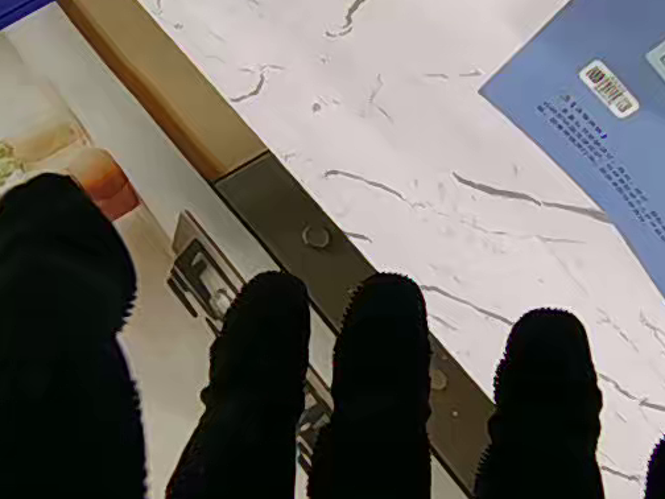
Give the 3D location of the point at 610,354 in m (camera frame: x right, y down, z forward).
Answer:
(0.106, 0.040, 0.267)

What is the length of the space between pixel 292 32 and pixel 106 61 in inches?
22.70

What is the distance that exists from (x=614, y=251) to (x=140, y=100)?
685 millimetres

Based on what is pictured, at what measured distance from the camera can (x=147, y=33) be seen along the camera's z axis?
0.838 metres

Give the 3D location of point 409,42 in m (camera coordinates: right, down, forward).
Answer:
(0.029, -0.075, 0.263)

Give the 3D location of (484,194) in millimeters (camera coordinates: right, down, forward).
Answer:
(60, -21, 280)

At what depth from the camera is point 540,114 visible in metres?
0.190

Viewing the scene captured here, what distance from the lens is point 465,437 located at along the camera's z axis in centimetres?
47.4

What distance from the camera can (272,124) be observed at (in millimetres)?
475

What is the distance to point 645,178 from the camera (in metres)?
0.176

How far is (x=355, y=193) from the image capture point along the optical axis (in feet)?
1.362

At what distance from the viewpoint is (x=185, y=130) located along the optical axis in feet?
2.556

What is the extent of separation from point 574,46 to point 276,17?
0.730 feet

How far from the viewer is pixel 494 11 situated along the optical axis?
0.685 feet

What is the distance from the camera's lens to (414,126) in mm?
299

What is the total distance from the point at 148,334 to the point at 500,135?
478 mm
